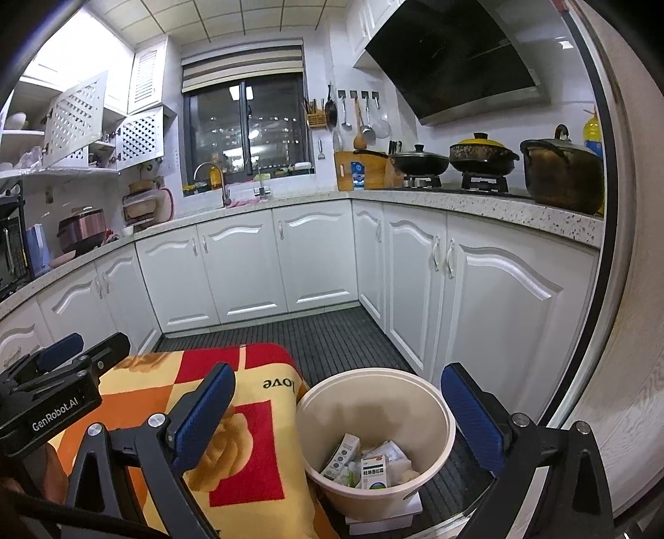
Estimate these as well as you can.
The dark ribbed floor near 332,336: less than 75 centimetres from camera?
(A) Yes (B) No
B
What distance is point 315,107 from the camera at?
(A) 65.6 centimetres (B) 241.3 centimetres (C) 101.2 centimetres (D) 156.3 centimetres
D
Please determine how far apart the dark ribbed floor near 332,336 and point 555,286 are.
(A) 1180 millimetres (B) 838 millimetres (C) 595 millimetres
A
